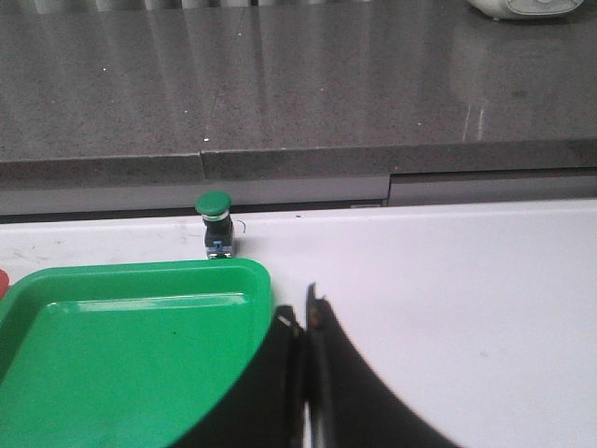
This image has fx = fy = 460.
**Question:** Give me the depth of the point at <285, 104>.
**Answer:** The depth is 0.63 m.

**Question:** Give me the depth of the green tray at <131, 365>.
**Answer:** The depth is 0.42 m.

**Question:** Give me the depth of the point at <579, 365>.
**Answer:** The depth is 0.41 m.

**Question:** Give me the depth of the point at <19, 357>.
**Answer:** The depth is 0.43 m.

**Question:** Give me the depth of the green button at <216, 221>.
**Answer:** The depth is 0.49 m.

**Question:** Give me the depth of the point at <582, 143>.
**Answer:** The depth is 0.53 m.

